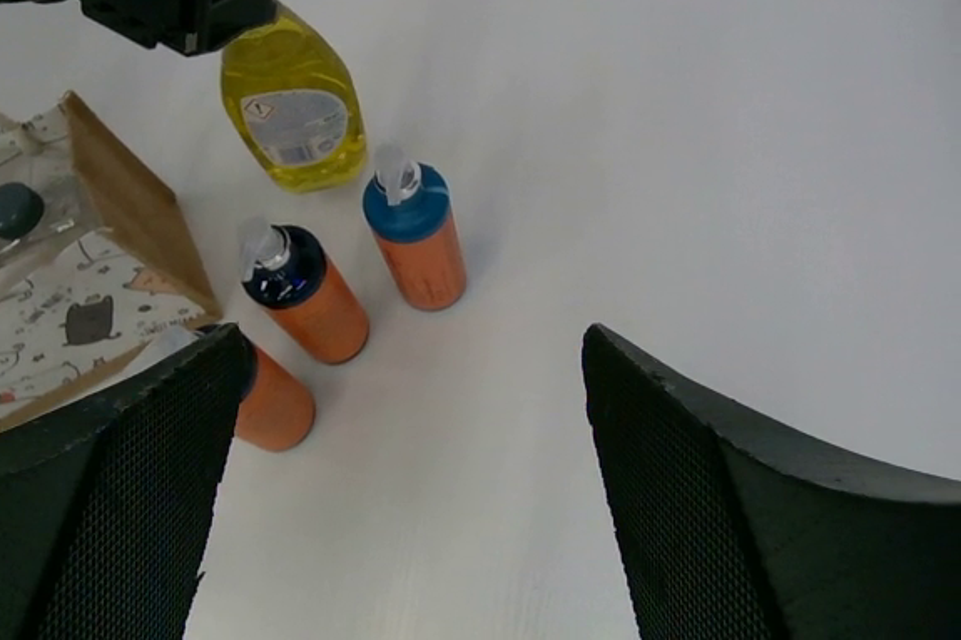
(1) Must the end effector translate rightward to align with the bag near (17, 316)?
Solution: no
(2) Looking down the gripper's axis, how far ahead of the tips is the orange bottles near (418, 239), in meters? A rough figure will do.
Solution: About 0.19 m.
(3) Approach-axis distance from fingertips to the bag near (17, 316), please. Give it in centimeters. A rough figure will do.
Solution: 17 cm forward.
